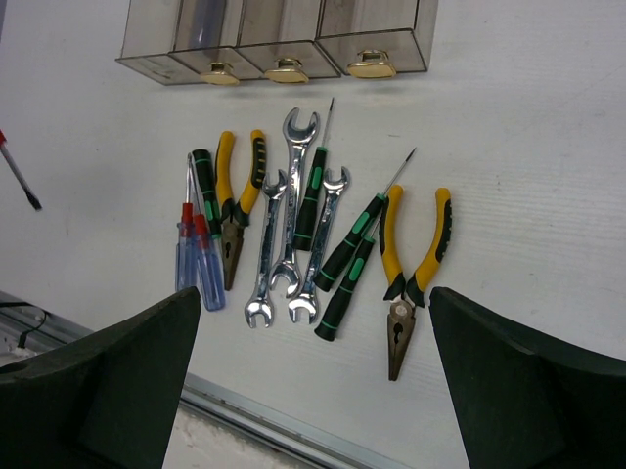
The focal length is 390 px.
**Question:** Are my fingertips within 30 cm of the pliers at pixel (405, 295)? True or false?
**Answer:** True

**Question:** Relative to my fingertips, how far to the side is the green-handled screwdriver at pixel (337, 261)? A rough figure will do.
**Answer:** 2 cm to the right

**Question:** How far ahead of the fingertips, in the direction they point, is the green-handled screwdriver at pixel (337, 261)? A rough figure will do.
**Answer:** About 13 cm

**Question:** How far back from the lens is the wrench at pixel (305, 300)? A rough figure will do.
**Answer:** About 36 cm

